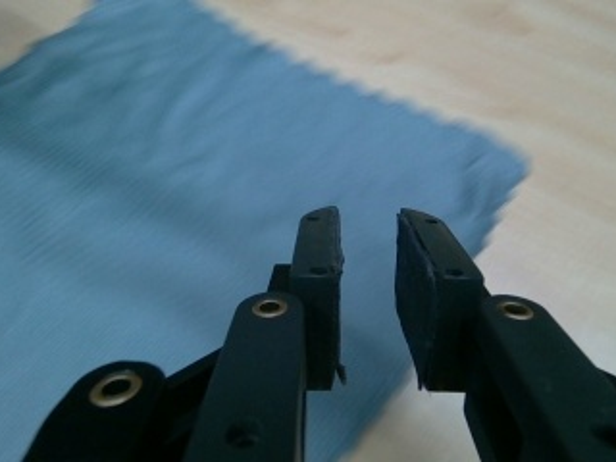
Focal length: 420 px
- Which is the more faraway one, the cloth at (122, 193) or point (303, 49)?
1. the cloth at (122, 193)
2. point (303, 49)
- 2. point (303, 49)
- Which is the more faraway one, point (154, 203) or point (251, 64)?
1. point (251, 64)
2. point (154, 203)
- 1. point (251, 64)
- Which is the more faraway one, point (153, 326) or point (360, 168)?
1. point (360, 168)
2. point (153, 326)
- 1. point (360, 168)
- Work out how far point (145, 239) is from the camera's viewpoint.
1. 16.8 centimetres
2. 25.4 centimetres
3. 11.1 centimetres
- 1. 16.8 centimetres
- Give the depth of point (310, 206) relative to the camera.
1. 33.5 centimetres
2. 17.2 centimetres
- 2. 17.2 centimetres
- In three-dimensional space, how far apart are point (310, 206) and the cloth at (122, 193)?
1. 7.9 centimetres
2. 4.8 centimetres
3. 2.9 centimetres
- 1. 7.9 centimetres
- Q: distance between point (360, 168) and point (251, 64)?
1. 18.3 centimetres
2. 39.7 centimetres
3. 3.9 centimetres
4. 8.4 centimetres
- 4. 8.4 centimetres
